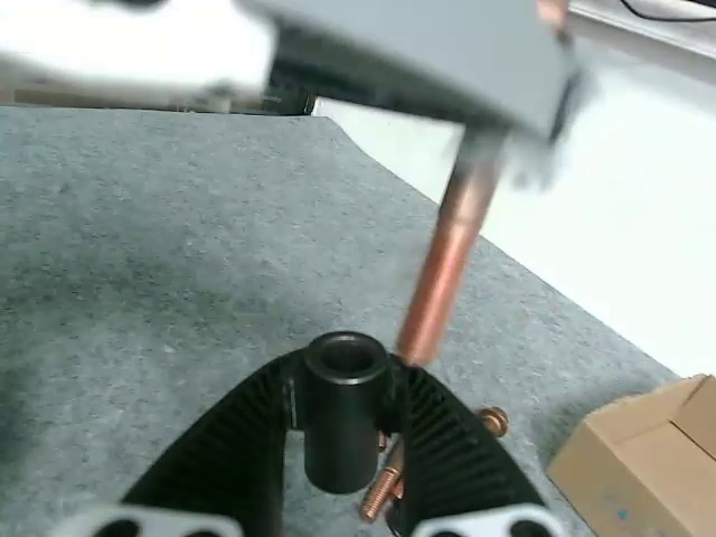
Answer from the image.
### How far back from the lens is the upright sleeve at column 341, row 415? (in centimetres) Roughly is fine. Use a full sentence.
The estimated depth of the upright sleeve at column 341, row 415 from the camera is 11 centimetres.

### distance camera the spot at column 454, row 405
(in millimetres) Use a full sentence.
Looking through the camera, the spot at column 454, row 405 is about 105 millimetres away.

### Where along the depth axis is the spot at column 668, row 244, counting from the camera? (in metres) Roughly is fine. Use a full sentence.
From where the picture was taken, the spot at column 668, row 244 is about 0.44 metres away.

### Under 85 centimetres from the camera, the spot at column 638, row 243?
Yes.

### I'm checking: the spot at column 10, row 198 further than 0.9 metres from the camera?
No.

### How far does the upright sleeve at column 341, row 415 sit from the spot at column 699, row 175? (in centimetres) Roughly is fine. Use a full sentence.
The spot at column 699, row 175 and the upright sleeve at column 341, row 415 are 42 centimetres apart.

